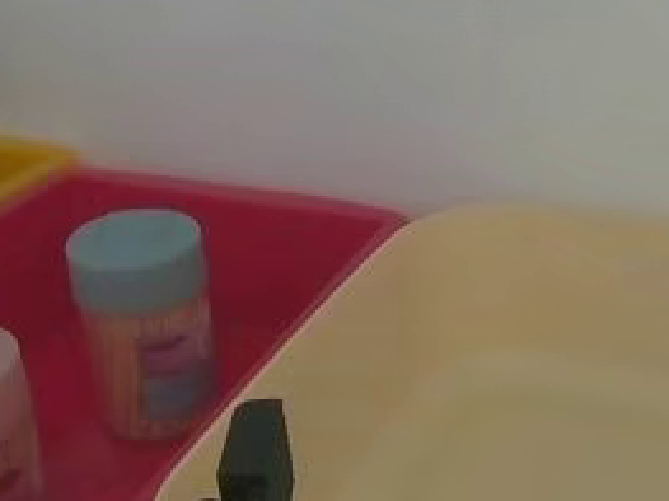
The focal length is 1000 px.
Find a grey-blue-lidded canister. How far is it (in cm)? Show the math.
Location: (136, 263)
Opposite edges: (130, 212), (155, 437)
Apparent span = sqrt((155 - 130)^2 + (437 - 212)^2) = 226 px
True span ≈ 8.7 cm
Distance from the camera = focal length * true span / apparent span = 1000 * 8.7 / 226 = 38.5 cm
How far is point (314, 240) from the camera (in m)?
0.430
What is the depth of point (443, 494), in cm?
36.5
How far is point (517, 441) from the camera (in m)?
0.392
